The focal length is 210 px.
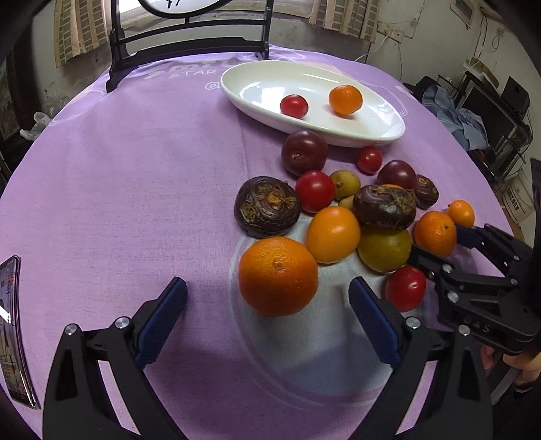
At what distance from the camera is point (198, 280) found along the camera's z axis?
12.1cm

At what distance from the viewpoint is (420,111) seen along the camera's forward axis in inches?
13.18

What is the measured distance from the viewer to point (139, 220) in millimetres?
136

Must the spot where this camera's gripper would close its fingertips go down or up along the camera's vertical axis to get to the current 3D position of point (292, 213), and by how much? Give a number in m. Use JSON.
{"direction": "up", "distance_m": 0.041}

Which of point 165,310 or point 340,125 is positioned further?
point 340,125

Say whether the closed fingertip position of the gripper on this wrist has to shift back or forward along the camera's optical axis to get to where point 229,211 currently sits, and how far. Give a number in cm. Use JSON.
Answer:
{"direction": "forward", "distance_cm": 2.0}

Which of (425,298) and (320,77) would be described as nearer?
(425,298)

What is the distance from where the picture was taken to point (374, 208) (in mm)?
109

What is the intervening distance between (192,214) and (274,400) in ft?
0.444

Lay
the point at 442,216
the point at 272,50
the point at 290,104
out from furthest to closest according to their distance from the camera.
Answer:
the point at 272,50 > the point at 290,104 > the point at 442,216

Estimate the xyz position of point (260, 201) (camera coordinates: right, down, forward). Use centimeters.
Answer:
(-0.4, -1.4, 13.0)

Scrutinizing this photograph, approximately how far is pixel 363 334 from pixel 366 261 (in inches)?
1.97

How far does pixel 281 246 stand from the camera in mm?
105

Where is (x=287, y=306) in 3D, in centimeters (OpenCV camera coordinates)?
(1.0, 4.1, 9.7)

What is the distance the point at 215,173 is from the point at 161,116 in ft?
0.439

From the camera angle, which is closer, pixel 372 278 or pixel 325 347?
pixel 325 347

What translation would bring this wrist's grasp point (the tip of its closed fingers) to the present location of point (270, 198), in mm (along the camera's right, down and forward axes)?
(2, -50, 2)

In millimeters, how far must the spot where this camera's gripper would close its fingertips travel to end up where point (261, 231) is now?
29

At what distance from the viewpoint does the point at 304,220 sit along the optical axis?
6.02 inches

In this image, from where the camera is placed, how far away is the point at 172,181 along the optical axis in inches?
6.24

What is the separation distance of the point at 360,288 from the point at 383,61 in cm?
136.4

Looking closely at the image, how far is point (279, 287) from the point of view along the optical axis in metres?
0.095

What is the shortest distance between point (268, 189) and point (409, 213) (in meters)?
0.090

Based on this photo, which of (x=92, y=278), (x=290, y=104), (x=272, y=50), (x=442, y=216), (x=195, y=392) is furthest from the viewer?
(x=272, y=50)

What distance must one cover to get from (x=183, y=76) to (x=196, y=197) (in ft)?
0.932

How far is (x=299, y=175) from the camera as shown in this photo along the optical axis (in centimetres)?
16.4

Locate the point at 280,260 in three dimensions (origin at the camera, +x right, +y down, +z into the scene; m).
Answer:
(0.006, 0.018, 0.100)
